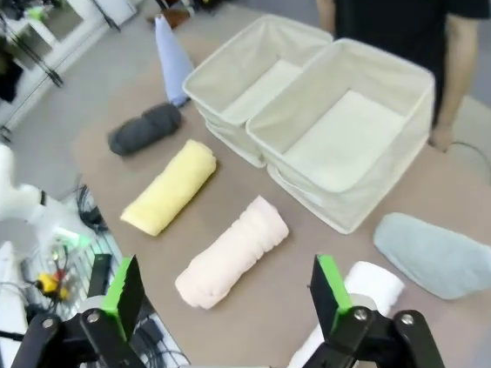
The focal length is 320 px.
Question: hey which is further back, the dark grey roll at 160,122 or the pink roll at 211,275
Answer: the dark grey roll

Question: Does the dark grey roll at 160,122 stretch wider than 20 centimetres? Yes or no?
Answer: no

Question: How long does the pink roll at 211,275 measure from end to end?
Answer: roughly 21.3 centimetres

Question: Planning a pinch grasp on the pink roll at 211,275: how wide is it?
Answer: roughly 7.1 centimetres

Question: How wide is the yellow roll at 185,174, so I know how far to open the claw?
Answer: roughly 8.2 centimetres

